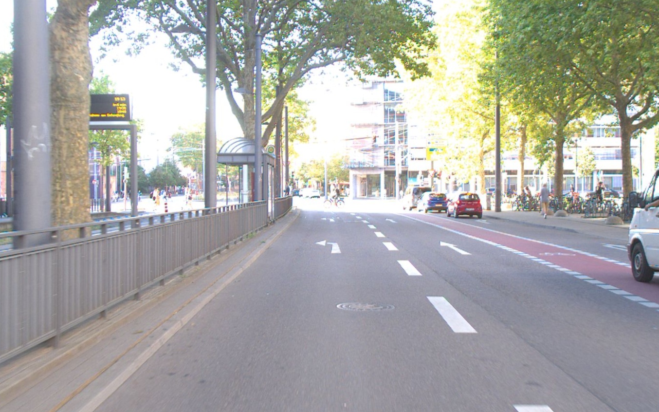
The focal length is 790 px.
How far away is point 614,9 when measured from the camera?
25379mm

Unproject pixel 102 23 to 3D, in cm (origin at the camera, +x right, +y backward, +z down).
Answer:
(-982, -3424, -754)

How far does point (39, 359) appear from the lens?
6.26 m

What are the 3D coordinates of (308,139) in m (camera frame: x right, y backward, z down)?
(-1.55, -57.12, -4.60)

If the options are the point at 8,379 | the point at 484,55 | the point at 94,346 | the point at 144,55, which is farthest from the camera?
the point at 484,55

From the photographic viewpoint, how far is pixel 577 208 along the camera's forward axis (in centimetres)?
4789

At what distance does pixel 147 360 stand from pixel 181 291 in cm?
435

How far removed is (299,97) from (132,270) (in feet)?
164

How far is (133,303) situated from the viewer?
30.3ft

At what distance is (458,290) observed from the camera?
12277 millimetres

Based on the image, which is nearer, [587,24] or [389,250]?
[389,250]

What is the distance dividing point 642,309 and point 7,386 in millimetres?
8314

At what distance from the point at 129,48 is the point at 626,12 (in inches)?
985

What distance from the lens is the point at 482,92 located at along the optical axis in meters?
50.8

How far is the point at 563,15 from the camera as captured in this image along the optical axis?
27902 millimetres

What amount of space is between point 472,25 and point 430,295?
49863 millimetres

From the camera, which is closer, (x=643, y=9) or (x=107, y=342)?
(x=107, y=342)

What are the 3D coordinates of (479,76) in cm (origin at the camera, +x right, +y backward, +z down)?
(910, -4728, -749)

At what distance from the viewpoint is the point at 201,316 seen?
31.2ft

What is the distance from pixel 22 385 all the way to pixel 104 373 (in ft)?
2.83

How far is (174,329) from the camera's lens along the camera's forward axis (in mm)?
8275

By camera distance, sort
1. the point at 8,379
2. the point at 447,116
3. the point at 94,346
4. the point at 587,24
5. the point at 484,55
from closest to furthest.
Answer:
the point at 8,379
the point at 94,346
the point at 587,24
the point at 484,55
the point at 447,116

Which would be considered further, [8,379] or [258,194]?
[258,194]
